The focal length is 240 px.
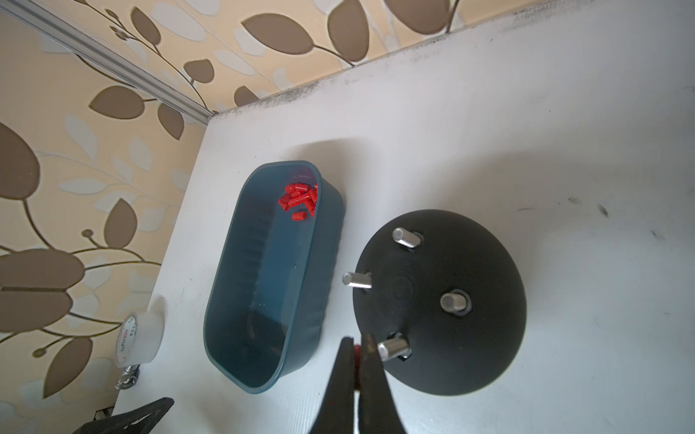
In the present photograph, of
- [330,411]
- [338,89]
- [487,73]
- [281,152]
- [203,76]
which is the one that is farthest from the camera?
[203,76]

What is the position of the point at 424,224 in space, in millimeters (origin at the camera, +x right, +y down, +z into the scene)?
(45, 7, 154)

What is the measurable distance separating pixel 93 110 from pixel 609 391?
2.977 ft

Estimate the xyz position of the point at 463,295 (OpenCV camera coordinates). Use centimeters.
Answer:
(5.9, 4.1, 13.0)

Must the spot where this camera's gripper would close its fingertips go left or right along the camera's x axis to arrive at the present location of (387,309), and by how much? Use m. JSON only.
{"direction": "right", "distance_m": 0.020}

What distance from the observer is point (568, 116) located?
0.718 feet

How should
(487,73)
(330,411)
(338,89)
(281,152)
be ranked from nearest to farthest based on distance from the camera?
(330,411)
(487,73)
(338,89)
(281,152)

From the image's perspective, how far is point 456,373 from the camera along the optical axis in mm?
131

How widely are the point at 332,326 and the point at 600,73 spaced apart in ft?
1.16

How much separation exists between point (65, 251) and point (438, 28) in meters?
0.82

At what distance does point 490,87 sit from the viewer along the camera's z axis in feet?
0.87

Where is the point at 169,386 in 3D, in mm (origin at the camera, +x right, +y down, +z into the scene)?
(-341, 300, 450)

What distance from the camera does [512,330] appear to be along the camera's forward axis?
0.13m

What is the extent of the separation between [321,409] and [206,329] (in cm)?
33.0

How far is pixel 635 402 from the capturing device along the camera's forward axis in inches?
6.23

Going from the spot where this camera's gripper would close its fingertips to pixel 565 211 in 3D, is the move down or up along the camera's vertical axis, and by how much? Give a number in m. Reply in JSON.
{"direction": "up", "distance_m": 0.052}

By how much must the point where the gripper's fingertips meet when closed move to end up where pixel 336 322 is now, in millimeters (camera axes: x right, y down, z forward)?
(-21, 73, 197)

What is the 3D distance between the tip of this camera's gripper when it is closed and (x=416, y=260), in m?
0.07

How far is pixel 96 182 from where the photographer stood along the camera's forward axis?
55.2cm

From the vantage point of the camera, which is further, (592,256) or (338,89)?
(338,89)

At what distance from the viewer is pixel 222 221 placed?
1.633 feet

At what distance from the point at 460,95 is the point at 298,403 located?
390mm

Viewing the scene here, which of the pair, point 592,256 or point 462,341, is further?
point 592,256

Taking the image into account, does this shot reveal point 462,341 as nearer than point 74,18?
Yes

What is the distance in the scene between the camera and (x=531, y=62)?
248mm

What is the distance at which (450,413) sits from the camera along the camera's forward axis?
0.21m

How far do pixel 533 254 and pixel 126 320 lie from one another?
2.370 ft
